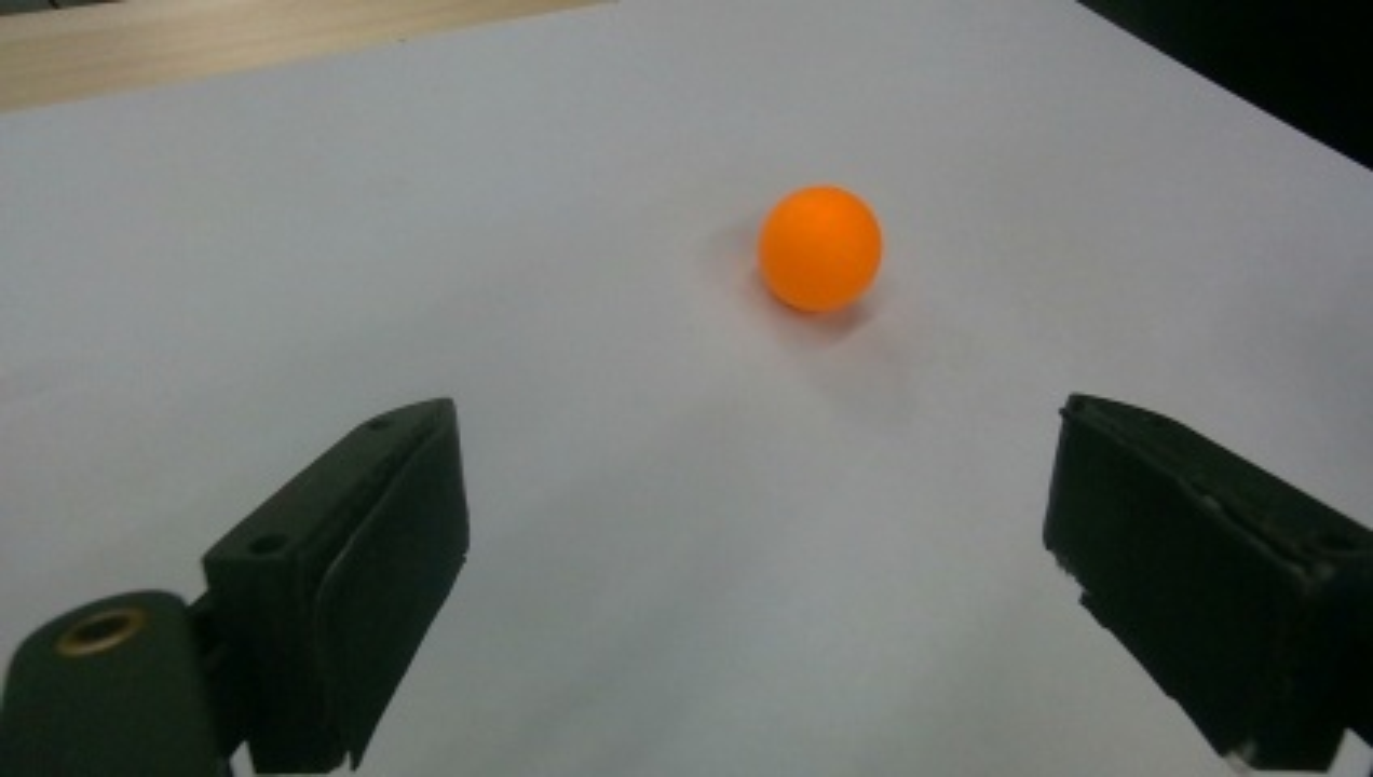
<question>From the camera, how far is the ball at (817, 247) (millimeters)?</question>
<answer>Depth: 215 millimeters.</answer>
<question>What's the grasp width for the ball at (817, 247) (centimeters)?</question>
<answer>4 centimeters, roughly.</answer>
